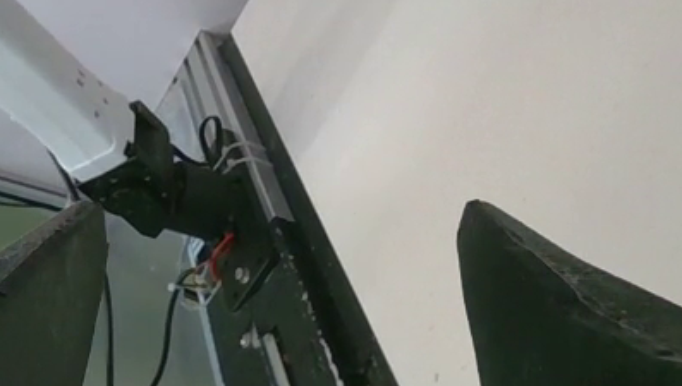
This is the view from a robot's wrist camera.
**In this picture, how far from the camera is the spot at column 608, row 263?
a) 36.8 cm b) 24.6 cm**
a

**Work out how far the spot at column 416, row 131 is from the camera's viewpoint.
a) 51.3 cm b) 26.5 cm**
a

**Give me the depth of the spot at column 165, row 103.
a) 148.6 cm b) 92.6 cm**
b

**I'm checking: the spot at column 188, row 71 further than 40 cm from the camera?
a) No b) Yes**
b

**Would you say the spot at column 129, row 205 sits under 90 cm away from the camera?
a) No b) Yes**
b

